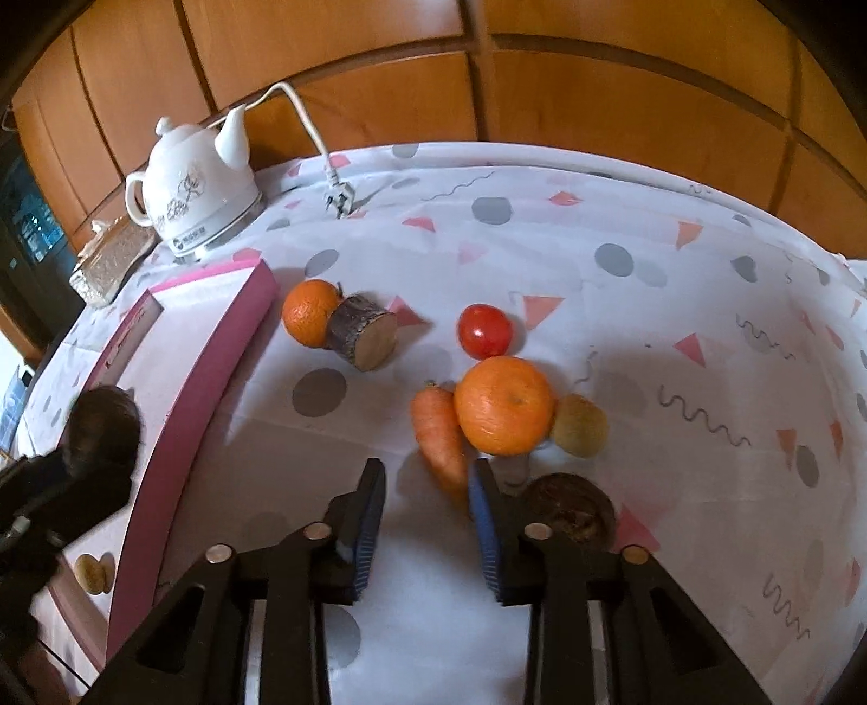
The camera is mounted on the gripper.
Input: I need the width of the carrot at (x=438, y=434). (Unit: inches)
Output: 0.7 in
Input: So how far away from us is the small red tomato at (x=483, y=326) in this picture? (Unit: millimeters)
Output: 157 mm
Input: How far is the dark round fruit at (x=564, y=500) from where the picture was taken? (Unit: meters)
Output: 0.104 m
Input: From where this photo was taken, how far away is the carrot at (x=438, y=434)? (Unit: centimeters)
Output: 13.2 cm
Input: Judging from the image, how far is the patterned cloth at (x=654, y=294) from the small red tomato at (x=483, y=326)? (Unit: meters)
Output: 0.133 m
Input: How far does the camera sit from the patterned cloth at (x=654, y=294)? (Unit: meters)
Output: 0.182 m
